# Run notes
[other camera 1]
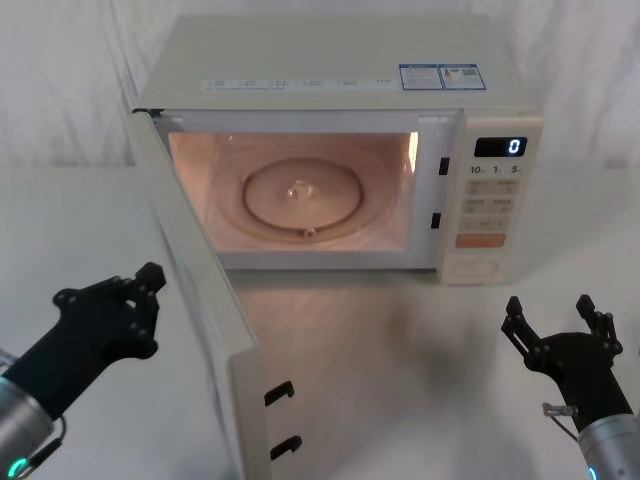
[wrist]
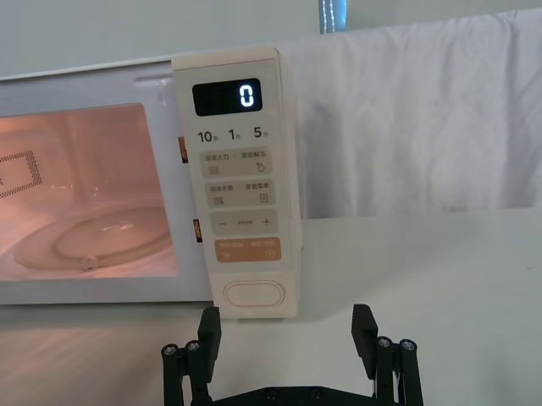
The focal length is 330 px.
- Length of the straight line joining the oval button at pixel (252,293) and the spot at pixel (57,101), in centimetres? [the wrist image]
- 23.3 cm
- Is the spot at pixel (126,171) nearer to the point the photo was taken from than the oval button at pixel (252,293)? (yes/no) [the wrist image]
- no
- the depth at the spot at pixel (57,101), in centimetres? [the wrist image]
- 26.7 cm
